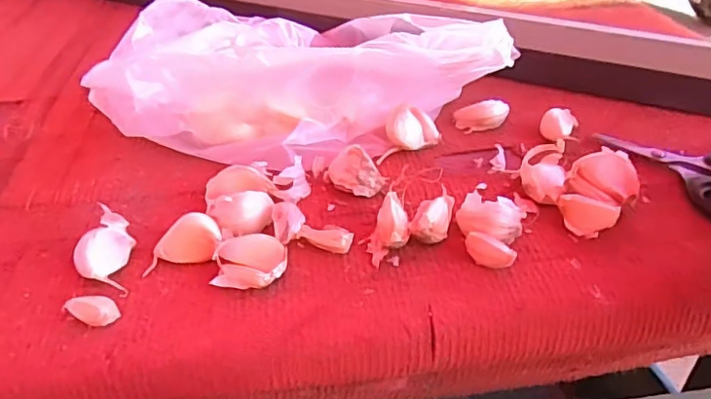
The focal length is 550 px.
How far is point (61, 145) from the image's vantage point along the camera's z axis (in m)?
0.357

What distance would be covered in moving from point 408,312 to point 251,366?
70 millimetres

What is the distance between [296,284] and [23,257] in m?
0.138

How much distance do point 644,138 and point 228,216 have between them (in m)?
0.258

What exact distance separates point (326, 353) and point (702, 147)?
260 mm

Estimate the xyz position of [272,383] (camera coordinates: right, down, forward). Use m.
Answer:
(-0.035, 0.079, 0.236)

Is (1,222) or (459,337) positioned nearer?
(459,337)

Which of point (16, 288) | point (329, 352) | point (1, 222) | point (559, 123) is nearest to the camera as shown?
point (329, 352)

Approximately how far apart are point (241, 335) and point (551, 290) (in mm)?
138

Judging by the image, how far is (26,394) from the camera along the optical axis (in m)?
0.229

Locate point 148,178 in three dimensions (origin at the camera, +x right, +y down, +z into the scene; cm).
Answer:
(-12.2, -1.2, 32.8)

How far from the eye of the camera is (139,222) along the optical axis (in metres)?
0.291

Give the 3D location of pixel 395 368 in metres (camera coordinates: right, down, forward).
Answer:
(0.018, 0.074, 0.242)

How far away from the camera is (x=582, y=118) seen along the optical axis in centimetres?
37.1

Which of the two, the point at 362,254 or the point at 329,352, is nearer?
the point at 329,352

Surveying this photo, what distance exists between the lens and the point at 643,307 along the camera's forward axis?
0.250 m

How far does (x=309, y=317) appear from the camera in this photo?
0.776 ft

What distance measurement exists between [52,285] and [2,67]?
0.946ft

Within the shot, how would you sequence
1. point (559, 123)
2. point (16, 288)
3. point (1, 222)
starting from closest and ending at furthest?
1. point (16, 288)
2. point (1, 222)
3. point (559, 123)

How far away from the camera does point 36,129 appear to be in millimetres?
371

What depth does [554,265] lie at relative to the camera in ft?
0.855

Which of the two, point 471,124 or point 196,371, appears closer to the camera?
point 196,371

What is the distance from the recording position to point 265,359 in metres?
0.230
